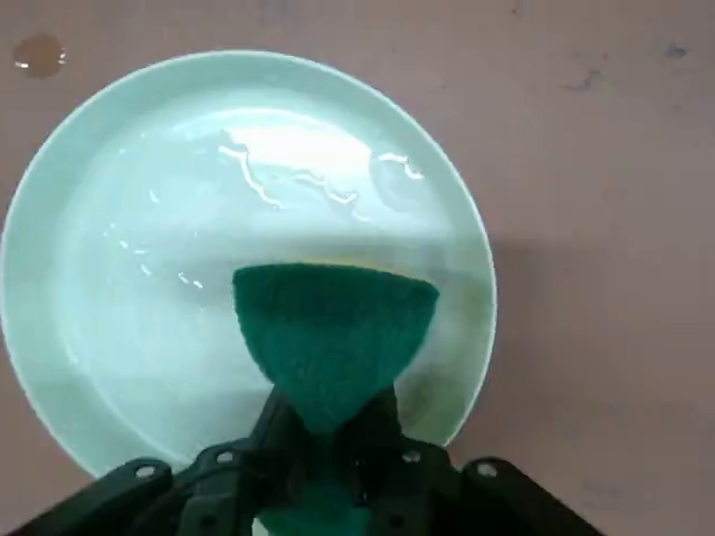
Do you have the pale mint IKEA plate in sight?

Yep.

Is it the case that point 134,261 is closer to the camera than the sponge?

Nope.

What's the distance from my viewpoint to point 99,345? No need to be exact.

Close to 177 mm.

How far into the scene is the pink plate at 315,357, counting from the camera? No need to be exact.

I don't see a pink plate.

